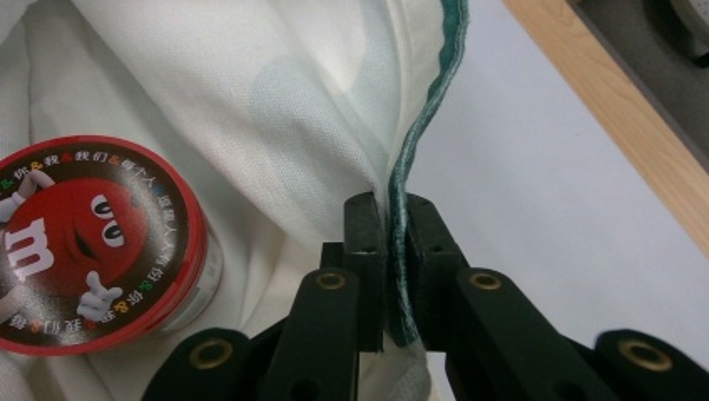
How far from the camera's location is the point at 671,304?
0.233 metres

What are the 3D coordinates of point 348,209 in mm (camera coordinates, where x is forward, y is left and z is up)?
(100, 1, -3)

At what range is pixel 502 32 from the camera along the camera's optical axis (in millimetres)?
269

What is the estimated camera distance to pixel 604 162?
25.5 centimetres

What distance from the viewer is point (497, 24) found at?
27.1 centimetres

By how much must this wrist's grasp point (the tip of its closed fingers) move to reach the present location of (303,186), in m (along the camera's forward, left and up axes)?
(0.018, 0.027, 0.011)

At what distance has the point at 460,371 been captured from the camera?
7.1 cm

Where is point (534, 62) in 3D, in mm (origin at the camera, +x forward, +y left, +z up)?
(267, -133, 102)

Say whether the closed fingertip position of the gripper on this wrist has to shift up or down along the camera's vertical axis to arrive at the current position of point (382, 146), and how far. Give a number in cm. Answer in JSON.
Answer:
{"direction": "up", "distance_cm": 2.7}

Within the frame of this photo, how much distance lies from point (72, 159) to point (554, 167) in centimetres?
25.8

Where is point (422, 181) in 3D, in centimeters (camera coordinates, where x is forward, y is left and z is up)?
(21.7, -4.1, 1.1)

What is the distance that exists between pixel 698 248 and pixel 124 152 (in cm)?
34.5

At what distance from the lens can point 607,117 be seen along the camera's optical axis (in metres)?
0.295

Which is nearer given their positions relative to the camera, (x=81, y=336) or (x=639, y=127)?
(x=81, y=336)

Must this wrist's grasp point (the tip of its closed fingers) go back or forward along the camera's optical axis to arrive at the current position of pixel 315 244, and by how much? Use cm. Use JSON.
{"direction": "forward", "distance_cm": 2.5}

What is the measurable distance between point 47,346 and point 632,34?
5.325ft

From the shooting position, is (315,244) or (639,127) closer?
(315,244)

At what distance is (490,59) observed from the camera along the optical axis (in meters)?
0.259

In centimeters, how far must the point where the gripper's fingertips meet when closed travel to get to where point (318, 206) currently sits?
2.9

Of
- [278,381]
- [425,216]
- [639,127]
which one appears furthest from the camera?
[639,127]

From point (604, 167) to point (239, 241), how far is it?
9.75 inches

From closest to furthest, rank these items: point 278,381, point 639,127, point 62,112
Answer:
point 278,381 → point 62,112 → point 639,127

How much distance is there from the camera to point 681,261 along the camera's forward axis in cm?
24.5

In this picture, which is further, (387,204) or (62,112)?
(62,112)

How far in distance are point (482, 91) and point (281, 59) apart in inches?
6.26

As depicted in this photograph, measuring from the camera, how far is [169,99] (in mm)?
145

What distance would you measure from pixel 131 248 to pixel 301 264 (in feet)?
0.282
